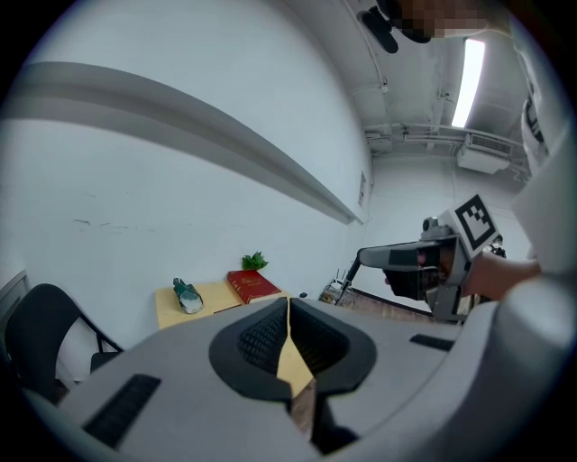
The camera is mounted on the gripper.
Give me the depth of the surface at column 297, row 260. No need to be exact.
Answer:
1241 millimeters
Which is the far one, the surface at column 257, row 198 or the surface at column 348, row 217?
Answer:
the surface at column 348, row 217
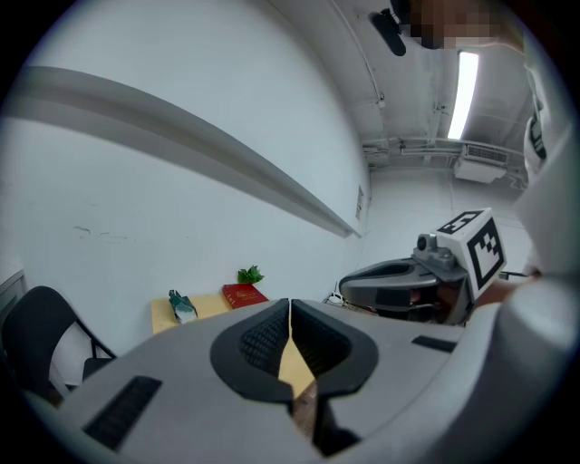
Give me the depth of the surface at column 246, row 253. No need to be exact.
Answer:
816 millimeters
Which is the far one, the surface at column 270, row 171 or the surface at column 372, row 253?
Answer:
the surface at column 372, row 253
